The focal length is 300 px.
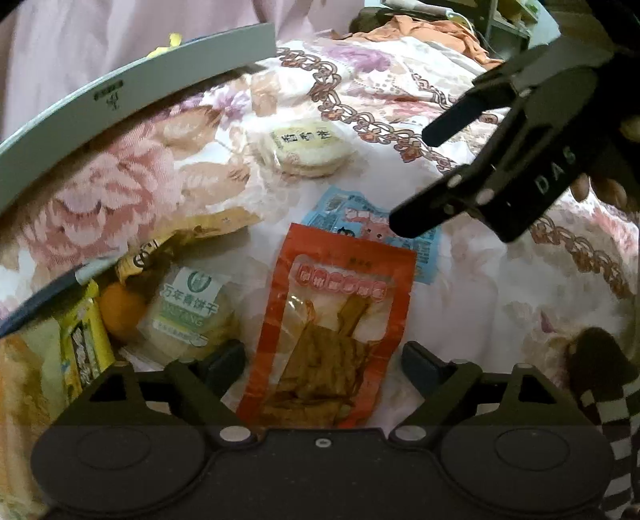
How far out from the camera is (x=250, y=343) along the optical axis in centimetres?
15.4

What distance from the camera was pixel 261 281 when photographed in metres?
0.176

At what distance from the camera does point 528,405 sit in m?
0.060

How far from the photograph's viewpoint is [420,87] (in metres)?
0.341

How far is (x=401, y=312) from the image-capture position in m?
0.160

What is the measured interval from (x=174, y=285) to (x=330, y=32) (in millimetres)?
613

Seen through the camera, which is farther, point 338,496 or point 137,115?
point 137,115

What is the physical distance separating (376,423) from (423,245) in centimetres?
11.6

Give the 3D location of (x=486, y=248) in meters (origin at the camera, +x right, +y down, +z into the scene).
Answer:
(0.116, -0.020, 0.191)

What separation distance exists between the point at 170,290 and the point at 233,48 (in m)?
0.206

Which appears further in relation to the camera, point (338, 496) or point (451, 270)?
point (451, 270)

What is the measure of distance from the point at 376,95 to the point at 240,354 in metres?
0.337

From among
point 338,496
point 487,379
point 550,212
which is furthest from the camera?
point 550,212

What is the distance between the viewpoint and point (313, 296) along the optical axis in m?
0.163

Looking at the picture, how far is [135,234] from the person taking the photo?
191 mm

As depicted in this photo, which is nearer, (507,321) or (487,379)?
(487,379)

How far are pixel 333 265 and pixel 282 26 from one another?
658mm

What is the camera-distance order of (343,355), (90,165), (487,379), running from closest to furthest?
(487,379) < (343,355) < (90,165)

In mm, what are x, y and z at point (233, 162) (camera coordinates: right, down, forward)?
(-78, -99, 237)

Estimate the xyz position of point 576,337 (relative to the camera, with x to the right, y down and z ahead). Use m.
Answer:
(0.163, 0.039, 0.139)

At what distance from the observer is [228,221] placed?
196 mm

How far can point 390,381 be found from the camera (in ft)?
0.458

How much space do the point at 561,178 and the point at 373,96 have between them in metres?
0.314
